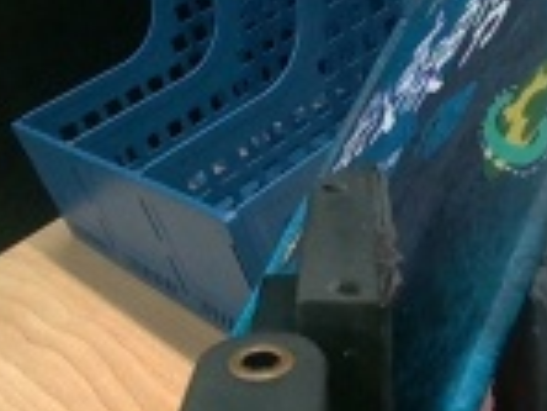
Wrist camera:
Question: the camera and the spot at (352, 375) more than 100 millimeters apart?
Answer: no

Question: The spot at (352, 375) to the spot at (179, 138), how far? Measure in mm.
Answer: roughly 417 millimeters

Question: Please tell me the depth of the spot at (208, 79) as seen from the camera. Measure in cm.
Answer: Maybe 48.9 centimeters.

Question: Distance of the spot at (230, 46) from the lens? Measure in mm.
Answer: 493 millimeters.

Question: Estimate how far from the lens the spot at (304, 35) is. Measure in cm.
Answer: Estimated at 42.4 centimeters.

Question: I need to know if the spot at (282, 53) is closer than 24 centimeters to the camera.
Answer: no

